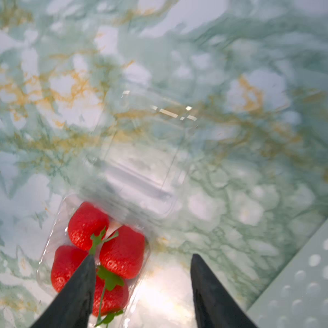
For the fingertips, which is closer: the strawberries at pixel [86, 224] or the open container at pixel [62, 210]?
the strawberries
